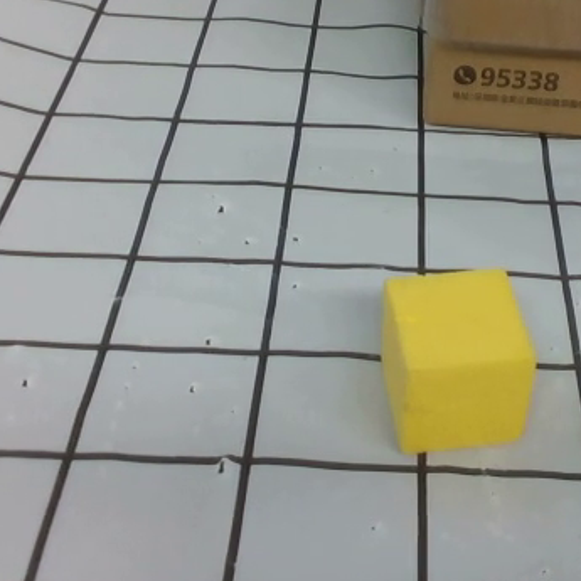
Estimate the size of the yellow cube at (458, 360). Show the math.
Actual span ≈ 5.2 cm
Endpoints: (450, 271), (466, 447)
Span in pixels = √((466 − 450)² + (447 − 271)²) = 177 px
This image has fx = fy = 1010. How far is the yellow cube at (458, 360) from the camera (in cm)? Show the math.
Distance from the camera = focal length × actual span ÷ span in pixels = 1010 × 5.2 ÷ 177 = 29.7 cm
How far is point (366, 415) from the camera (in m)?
0.31
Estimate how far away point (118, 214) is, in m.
0.38
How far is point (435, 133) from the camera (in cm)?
42.4
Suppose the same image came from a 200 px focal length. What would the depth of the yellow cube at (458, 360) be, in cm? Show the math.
Distance from the camera = focal length × actual span ÷ span in pixels = 200 × 5.2 ÷ 177 = 5.9 cm
